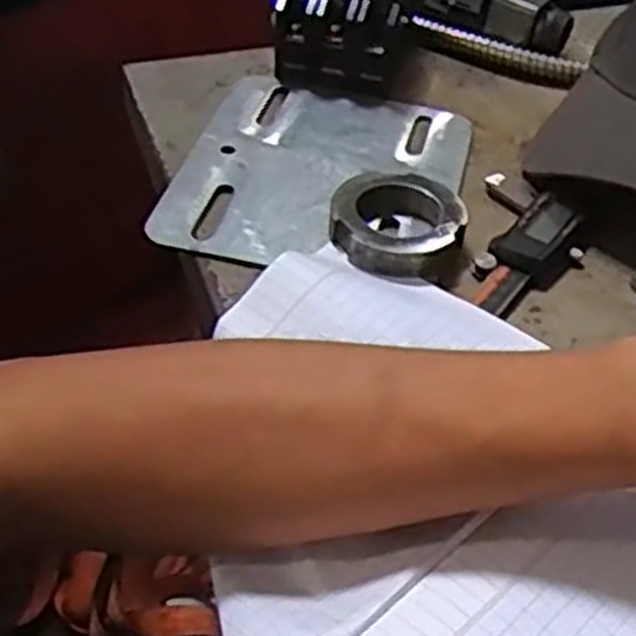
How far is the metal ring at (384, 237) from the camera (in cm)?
45.2
